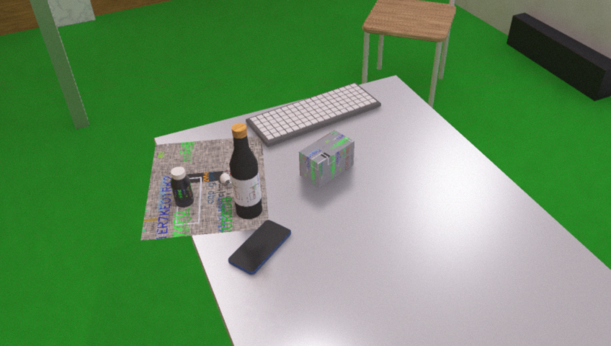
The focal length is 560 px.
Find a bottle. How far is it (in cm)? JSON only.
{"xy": [181, 187], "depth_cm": 124.6}
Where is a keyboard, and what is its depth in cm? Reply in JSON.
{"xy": [311, 114], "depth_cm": 152.8}
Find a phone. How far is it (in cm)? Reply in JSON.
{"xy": [259, 246], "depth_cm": 117.6}
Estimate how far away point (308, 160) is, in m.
1.299
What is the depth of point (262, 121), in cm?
150.8
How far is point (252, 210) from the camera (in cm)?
123.6
